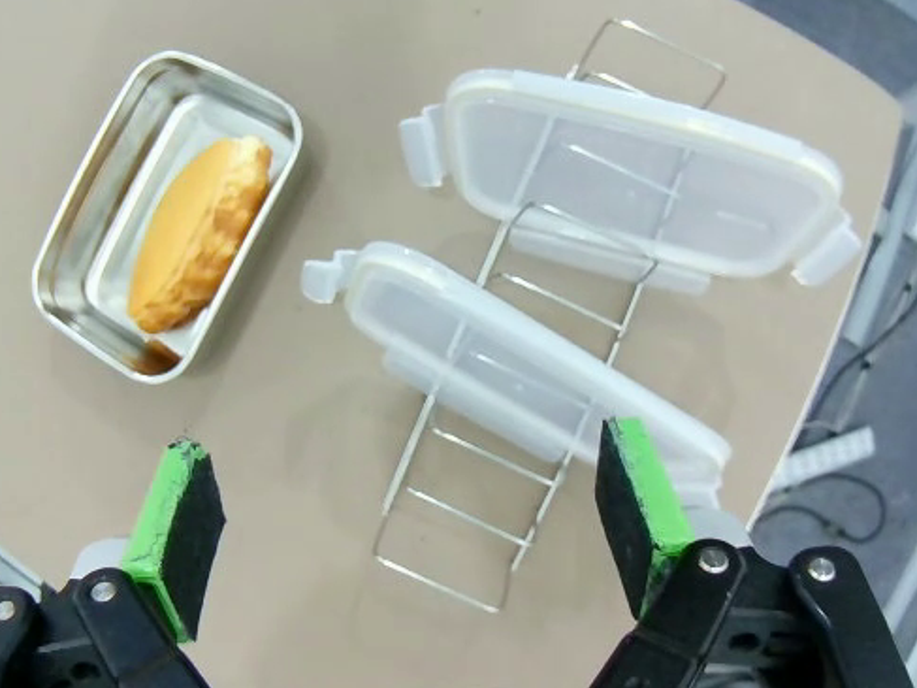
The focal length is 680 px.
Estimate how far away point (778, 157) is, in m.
0.264
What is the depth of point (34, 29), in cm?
51.1
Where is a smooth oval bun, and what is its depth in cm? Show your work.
Pixel: (208, 208)
Edge pixels: (147, 330), (243, 138)
Size in pixels = sqrt((243 - 147)^2 + (330 - 138)^2) = 215 px
True size: about 13.7 cm
Distance from the camera = focal length * true size / size in pixels = 680 * 13.7 / 215 = 43.3 cm
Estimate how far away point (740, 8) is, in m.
0.432
